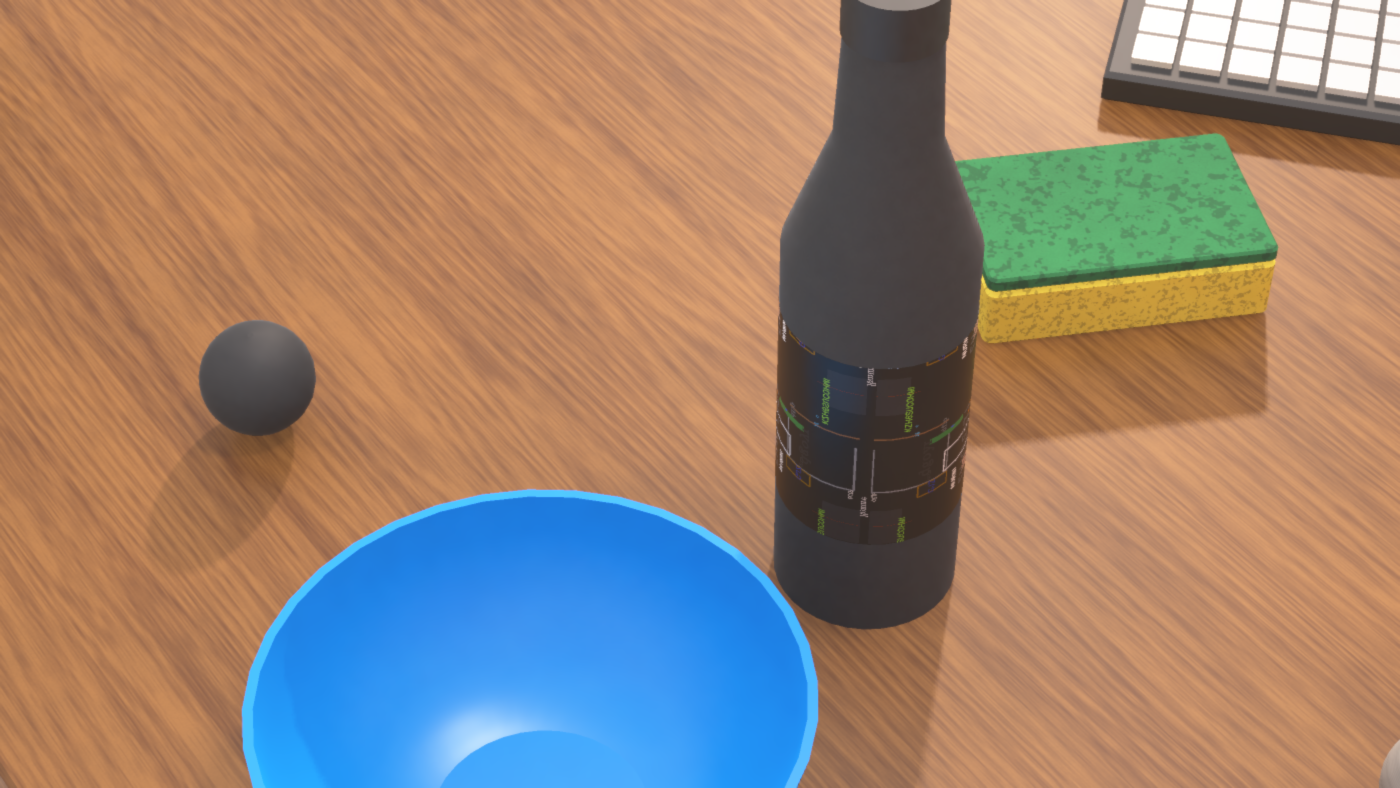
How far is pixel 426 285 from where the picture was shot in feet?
3.155

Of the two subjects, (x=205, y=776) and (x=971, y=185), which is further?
(x=971, y=185)

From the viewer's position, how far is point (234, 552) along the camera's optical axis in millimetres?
865

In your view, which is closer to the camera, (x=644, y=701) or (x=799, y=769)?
(x=799, y=769)

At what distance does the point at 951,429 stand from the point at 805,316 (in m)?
0.064

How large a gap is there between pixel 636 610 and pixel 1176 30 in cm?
38.3

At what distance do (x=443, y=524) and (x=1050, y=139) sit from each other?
0.342 metres

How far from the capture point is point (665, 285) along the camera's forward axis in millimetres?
961

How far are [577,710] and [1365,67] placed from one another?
1.435 ft

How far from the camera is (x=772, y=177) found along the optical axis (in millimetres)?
1006

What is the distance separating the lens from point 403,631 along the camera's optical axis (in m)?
0.800

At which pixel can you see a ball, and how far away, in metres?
(257,377), 0.877 metres

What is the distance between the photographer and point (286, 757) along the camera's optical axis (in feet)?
2.476

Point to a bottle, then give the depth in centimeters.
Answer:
(877, 335), 75.1 centimeters

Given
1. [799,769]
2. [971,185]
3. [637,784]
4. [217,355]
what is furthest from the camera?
[971,185]

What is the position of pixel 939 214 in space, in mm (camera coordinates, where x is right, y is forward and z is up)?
(68, 738, 51)

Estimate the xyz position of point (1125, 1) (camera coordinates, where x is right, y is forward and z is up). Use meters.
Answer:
(0.174, 1.067, 0.161)

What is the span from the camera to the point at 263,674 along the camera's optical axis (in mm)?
751

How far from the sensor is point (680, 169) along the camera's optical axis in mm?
1010
